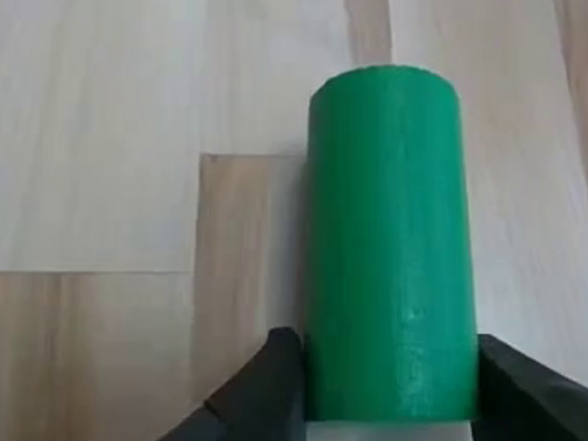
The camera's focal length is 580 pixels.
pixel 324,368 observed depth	89mm
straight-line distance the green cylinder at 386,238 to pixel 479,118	57mm
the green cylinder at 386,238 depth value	90mm
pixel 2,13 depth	132mm
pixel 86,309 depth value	111mm
